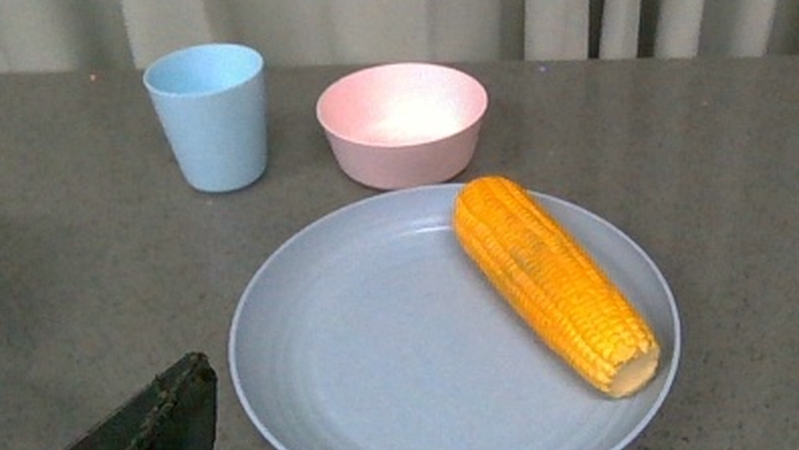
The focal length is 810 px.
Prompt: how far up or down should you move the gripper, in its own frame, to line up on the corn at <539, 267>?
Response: down 173 mm

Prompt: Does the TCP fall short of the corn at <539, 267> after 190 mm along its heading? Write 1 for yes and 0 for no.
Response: 1

